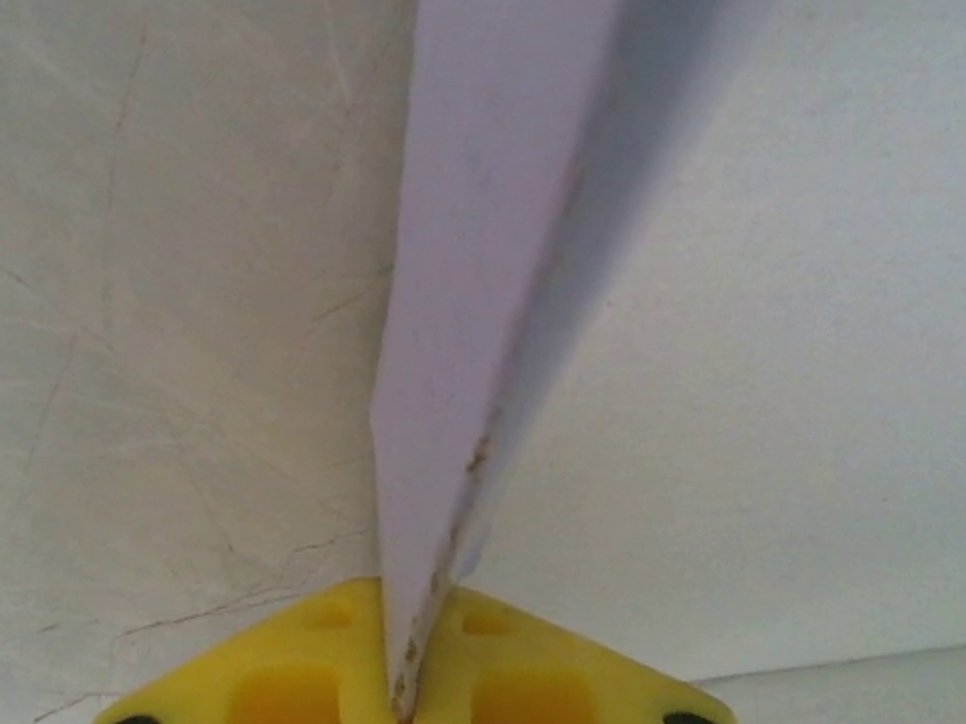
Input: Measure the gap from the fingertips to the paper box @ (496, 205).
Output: 56mm
